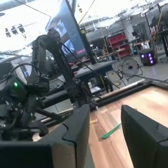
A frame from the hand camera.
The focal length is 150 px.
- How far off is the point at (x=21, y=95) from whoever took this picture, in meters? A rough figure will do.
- Around 0.46 meters
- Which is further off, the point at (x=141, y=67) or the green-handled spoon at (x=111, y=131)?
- The point at (x=141, y=67)
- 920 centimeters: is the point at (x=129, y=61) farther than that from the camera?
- No
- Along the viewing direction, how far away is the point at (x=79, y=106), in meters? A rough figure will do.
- Around 0.77 meters
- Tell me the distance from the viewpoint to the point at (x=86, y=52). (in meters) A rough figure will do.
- Around 1.07 meters
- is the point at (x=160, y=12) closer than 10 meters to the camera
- Yes
